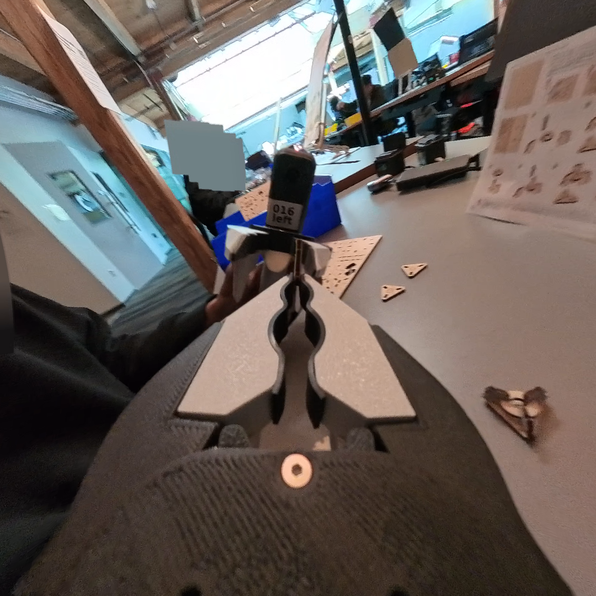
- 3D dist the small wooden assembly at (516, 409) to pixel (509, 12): 0.45 m
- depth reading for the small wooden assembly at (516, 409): 0.15 m
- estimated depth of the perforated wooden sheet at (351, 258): 0.41 m
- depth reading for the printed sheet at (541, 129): 0.27 m
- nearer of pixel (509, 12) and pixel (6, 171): pixel (509, 12)
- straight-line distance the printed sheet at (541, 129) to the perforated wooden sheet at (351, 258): 0.25 m
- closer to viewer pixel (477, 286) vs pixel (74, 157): pixel (477, 286)
